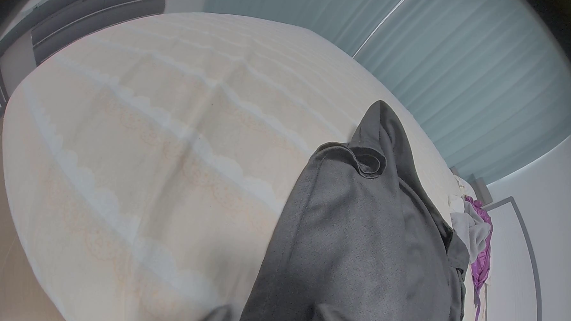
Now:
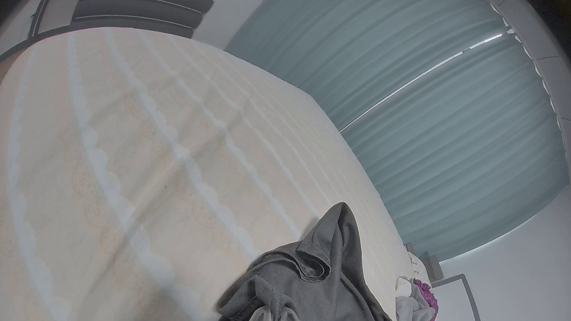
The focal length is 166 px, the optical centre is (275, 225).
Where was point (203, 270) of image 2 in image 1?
[268, 164]
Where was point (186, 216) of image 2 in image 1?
[238, 124]
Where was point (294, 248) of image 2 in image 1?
[345, 146]
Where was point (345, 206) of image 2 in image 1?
[383, 103]
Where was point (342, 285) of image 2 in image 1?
[399, 185]
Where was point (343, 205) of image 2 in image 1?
[381, 102]
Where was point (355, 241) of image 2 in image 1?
[401, 136]
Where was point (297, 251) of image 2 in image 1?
[349, 147]
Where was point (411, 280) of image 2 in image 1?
[463, 197]
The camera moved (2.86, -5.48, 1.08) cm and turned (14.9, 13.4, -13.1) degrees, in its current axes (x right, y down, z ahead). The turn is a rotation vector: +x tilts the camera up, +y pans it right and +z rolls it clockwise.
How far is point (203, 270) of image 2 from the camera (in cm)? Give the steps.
In image 1: (268, 164)
Lens distortion: small
Corrected for the turn = (268, 164) rotated by (-14.9, -13.4, 13.1) degrees = (239, 204)
Disparity in y = 204 − 270 = -66 px
Pixels from centre = 204 − 225 = -21 px
Depth = (focal length × move down − pixels from centre × move ahead) ÷ disparity = (166 × (-5.48) − (-21) × 1.08) ÷ (-66) = (-909.68 − (-22.68)) ÷ (-66) = -887 ÷ (-66) = 13.4 cm
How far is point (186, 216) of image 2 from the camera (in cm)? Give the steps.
In image 1: (238, 124)
Lens distortion: too large to triangulate
Depth ≈ 13.1 cm
